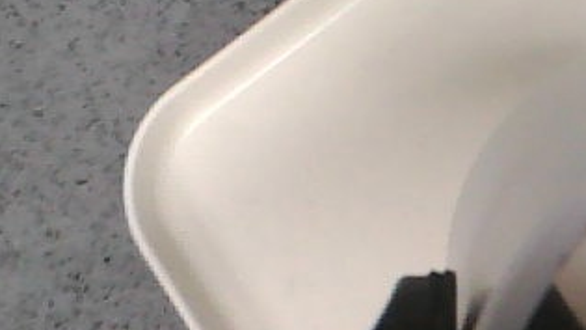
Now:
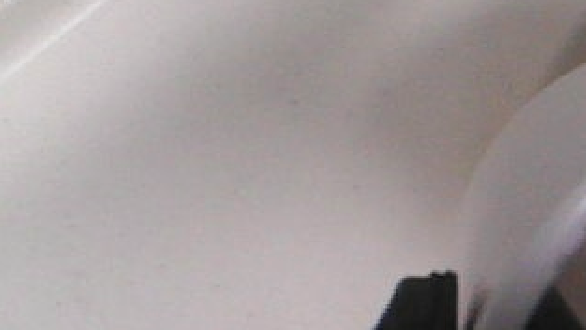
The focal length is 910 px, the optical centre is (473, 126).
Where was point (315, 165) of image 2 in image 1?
[478, 128]
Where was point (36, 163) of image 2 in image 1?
[287, 125]
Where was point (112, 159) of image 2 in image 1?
[338, 123]
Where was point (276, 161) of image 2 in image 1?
[451, 125]
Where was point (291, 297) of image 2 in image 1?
[459, 222]
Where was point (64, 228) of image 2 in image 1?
[303, 170]
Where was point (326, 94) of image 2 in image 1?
[488, 79]
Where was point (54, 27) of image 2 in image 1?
[305, 32]
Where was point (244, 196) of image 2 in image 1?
[428, 150]
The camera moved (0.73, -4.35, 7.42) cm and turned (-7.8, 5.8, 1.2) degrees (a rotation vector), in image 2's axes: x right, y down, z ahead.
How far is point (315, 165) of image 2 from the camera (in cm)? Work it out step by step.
Match in image 1: (478, 128)
Lens distortion: small
Corrected for the turn = (478, 128) rotated by (7.8, -5.8, -1.2) degrees = (384, 4)
Disparity in y = 4 - 165 = -161 px
Pixels from centre = 4 - 126 = -122 px
Depth = (focal length × move down - pixels from centre × move ahead) / disparity = (910 × (-4.35) - (-122) × 7.42) / (-161) = (-3958.5 - (-905.24)) / (-161) = -3053.26 / (-161) = 19.0 cm
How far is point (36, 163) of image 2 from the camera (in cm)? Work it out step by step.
Match in image 1: (287, 125)
Lens distortion: small
Corrected for the turn = (287, 125) rotated by (7.8, -5.8, -1.2) degrees = (185, 4)
Disparity in y = 4 - 163 = -159 px
Pixels from centre = 4 - 126 = -122 px
Depth = (focal length × move down - pixels from centre × move ahead) / disparity = (910 × (-4.35) - (-122) × 7.42) / (-159) = (-3958.5 - (-905.24)) / (-159) = -3053.26 / (-159) = 19.2 cm
